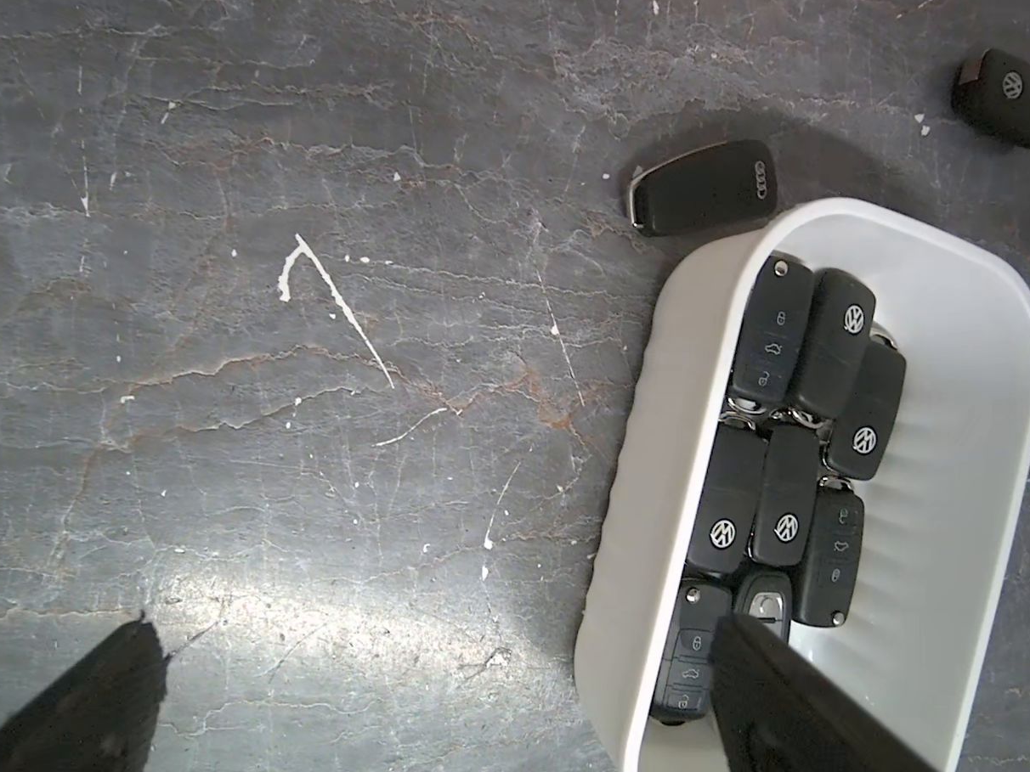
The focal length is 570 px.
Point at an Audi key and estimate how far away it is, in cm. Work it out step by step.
Location: (703, 189)
Opposite edges: (629, 207), (775, 172)
Size in the image = √((775 - 629)² + (207 - 172)²) = 150 px
Actual size ≈ 6.8 cm
Distance from the camera = focal length · actual size / size in the image = 570 · 6.8 / 150 = 25.8 cm
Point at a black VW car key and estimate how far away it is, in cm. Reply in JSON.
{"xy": [1009, 96], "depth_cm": 29.0}
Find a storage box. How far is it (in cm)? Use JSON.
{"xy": [639, 508], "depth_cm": 23.0}
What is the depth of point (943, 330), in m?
0.266
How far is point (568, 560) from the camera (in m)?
0.264
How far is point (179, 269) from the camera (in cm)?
21.8
